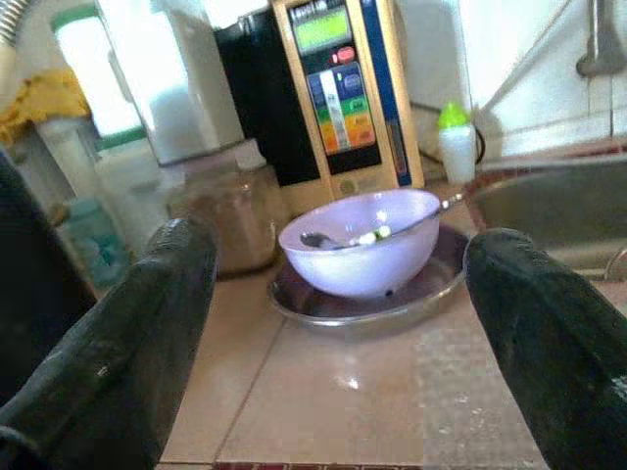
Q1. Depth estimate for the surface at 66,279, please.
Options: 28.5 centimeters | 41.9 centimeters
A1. 28.5 centimeters

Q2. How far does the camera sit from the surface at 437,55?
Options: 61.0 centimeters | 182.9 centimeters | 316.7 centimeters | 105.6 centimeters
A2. 61.0 centimeters

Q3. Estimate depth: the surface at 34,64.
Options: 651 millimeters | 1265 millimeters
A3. 651 millimeters

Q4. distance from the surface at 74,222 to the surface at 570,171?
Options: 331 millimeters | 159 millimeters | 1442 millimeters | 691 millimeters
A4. 691 millimeters

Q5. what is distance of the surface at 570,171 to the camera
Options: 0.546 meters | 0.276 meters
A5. 0.546 meters

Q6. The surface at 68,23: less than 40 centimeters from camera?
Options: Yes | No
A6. No

